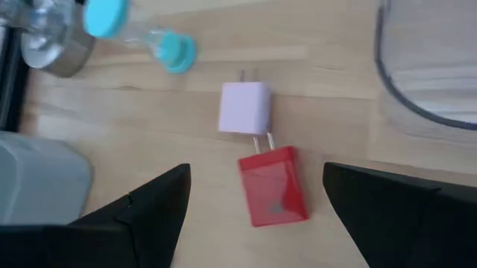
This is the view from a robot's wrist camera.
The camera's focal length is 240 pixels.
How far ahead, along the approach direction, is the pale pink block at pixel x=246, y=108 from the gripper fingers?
9.8 cm.
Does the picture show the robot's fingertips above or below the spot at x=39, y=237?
Above.
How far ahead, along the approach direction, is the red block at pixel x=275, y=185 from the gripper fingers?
5.9 cm.
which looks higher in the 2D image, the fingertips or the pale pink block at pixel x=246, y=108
The pale pink block at pixel x=246, y=108.
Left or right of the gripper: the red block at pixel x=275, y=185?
Right.
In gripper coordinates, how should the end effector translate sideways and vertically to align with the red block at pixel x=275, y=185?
1.8 cm to the right, then 4.4 cm down.
